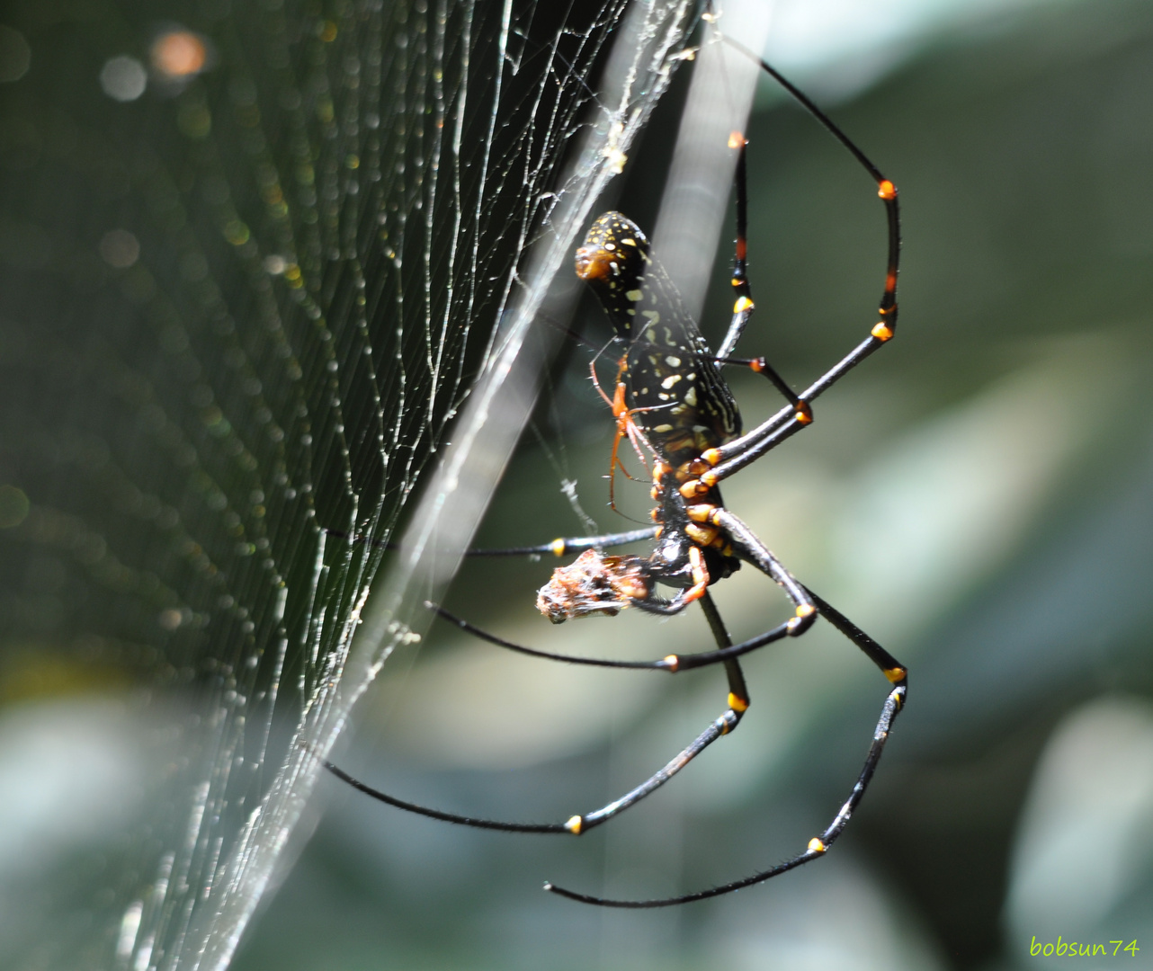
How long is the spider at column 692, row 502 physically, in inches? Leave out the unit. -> 5.5
